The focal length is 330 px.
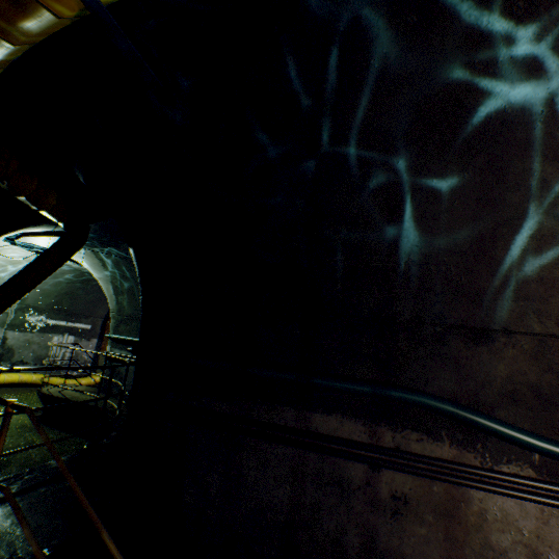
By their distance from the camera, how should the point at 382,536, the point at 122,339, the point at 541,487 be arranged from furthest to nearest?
the point at 122,339 → the point at 382,536 → the point at 541,487

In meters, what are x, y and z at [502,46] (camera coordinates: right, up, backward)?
(1.28, 1.34, -1.98)

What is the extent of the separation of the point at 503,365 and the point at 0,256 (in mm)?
12495

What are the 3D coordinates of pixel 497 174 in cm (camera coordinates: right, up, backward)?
(156, 75, -245)

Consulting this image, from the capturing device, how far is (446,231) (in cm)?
271

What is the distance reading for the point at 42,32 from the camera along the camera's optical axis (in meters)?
1.93

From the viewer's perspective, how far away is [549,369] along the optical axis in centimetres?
263

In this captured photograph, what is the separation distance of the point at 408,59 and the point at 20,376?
1440cm

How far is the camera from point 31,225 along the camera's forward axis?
6.25 metres

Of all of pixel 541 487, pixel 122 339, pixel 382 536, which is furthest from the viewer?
pixel 122 339

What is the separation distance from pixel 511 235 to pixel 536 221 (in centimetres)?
17

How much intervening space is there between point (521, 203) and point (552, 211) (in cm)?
21

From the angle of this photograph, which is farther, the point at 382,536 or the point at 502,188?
the point at 382,536

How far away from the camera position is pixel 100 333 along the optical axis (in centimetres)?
1520

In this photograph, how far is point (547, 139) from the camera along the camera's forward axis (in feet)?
7.40

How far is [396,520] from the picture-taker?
2.70 m

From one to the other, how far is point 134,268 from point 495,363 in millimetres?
8314

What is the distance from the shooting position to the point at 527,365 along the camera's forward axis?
2671mm

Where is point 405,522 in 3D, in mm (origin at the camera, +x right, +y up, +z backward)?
(1013, -1959, -2678)

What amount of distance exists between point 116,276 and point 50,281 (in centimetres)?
469

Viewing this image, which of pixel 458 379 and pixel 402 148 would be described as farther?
pixel 458 379

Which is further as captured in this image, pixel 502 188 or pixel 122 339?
pixel 122 339

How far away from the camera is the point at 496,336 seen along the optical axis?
108 inches
